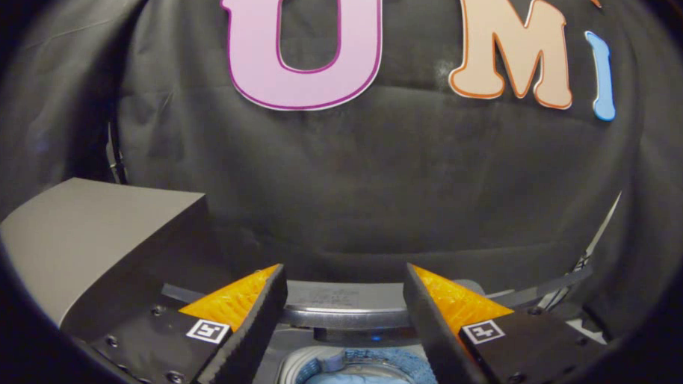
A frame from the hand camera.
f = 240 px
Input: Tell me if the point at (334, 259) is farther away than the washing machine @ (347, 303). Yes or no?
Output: Yes.
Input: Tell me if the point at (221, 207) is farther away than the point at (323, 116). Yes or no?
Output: Yes.
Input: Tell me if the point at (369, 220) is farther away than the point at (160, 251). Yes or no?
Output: Yes.
